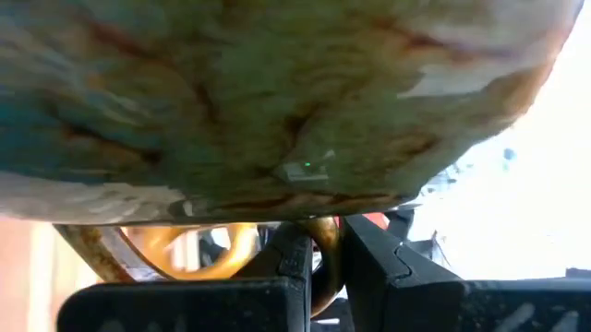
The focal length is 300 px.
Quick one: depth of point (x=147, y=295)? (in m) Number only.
0.04
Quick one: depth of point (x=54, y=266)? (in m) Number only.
0.32
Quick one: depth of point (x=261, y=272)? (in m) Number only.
0.06
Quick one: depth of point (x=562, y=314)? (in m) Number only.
0.04
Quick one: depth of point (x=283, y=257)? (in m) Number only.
0.07
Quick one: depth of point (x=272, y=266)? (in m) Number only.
0.06
